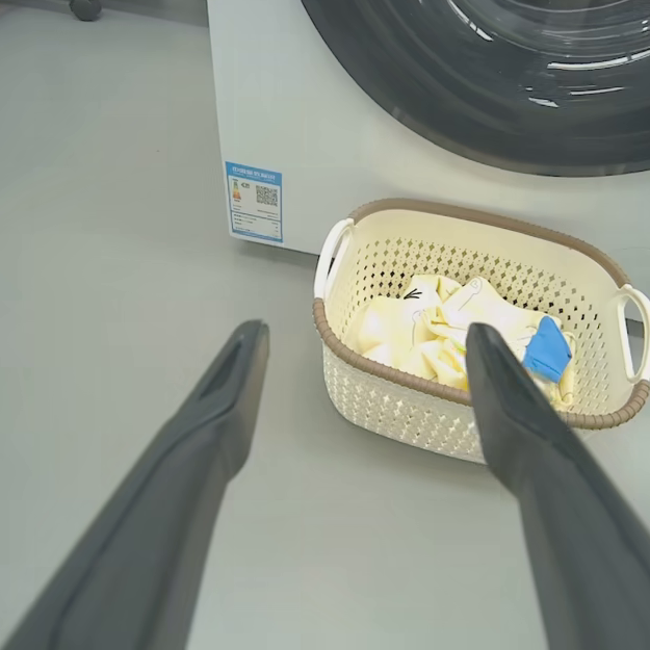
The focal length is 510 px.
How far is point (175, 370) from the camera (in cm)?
53.5
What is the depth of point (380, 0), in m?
0.401
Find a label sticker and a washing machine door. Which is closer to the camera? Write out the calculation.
Label sticker: at (255, 203), depth: about 59.8 cm
Washing machine door: at (368, 56), depth: about 42.3 cm
Compare the depths: 42.3 < 59.8
Answer: washing machine door
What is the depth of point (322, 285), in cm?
43.9
